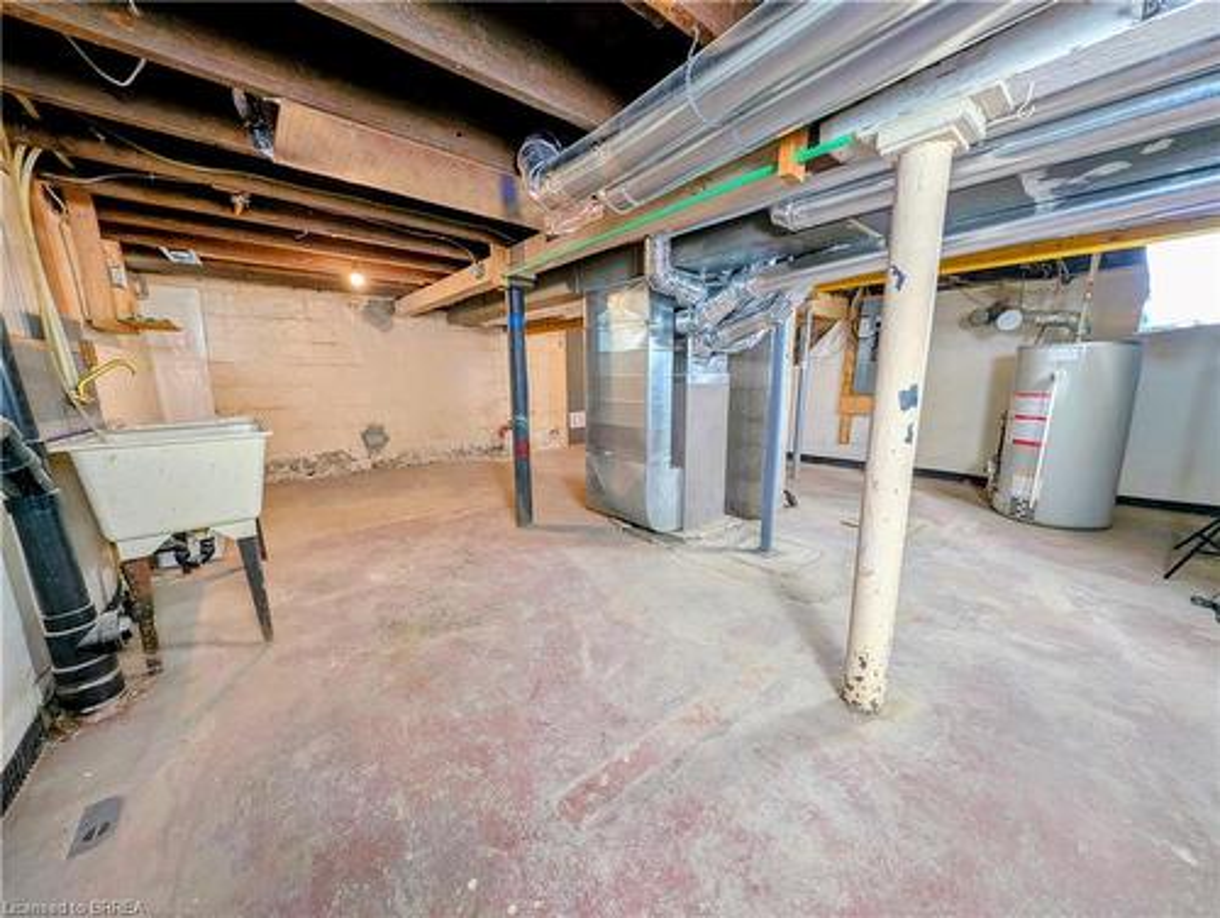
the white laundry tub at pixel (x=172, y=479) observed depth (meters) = 1.64
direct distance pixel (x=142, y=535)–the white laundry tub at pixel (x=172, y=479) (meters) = 0.19
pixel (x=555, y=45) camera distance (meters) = 1.57
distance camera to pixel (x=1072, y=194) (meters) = 1.64
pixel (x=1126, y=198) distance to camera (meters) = 1.54
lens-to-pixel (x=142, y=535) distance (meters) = 1.63
